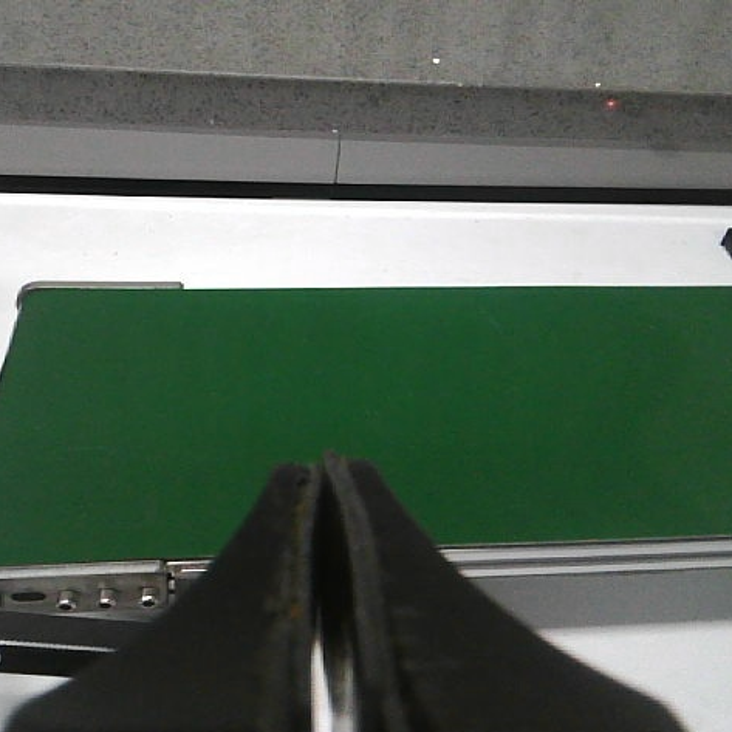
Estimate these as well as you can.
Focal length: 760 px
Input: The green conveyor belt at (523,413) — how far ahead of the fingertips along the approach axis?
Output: roughly 21.1 centimetres
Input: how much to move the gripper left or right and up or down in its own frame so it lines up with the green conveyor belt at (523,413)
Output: right: 9.6 centimetres, down: 7.9 centimetres
